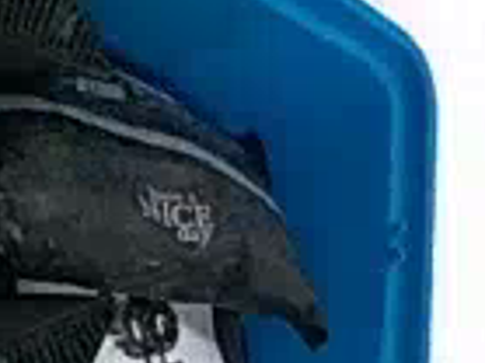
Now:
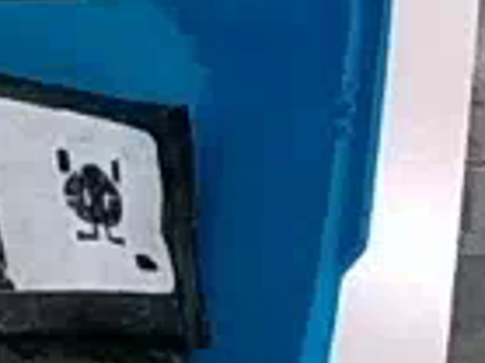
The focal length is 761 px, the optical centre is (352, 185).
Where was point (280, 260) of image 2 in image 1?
out of view
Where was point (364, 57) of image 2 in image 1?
[414, 171]
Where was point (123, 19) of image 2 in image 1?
hidden
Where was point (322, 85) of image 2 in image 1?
[371, 204]
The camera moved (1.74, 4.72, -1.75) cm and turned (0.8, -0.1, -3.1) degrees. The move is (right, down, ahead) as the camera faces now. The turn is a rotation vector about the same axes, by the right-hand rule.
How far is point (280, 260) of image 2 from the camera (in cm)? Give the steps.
In image 1: out of view, so can't triangulate
Depth ≈ 26.7 cm
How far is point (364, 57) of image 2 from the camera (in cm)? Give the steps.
In image 1: (414, 171)
Lens distortion: small
Without the rotation = (414, 171) rotated by (-0.8, 0.1, 3.1) degrees = (416, 185)
Disparity in y = 185 − 57 = 128 px
Pixels from centre = 185 − 185 = 0 px
Depth = (focal length × move down − pixels from centre × move ahead) / disparity = (761 × 4.72 − 0 × (-1.75)) / 128 = (3591.92 − 0) / 128 = 3591.92 / 128 = 28.1 cm
